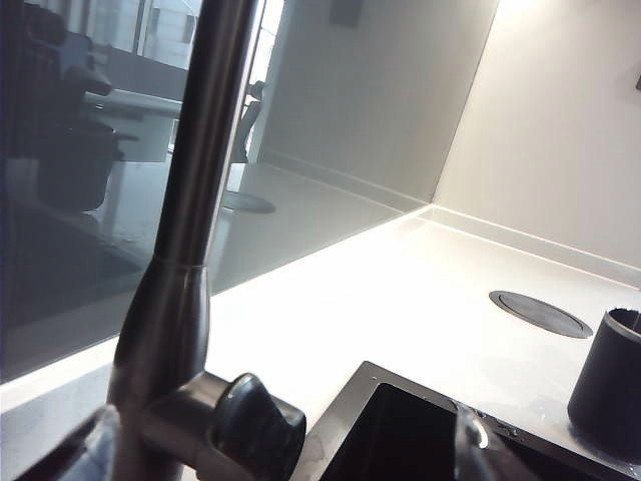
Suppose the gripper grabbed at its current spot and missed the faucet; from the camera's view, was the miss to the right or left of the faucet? right
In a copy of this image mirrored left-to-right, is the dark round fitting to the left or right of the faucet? left
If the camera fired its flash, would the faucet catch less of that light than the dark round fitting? no
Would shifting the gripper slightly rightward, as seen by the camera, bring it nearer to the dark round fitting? yes
